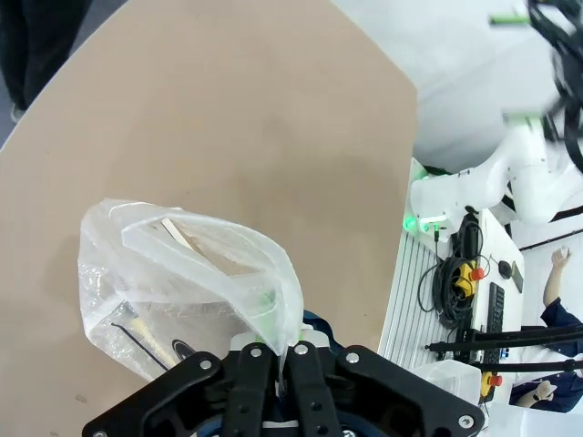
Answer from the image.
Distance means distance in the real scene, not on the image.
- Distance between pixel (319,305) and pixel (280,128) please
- 26 cm
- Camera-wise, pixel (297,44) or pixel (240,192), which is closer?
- Pixel (240,192)
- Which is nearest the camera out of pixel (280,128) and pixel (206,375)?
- Pixel (206,375)
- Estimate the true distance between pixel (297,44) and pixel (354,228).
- 34 cm
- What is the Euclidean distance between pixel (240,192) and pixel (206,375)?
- 34 cm
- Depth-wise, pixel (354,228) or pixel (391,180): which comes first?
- Pixel (354,228)
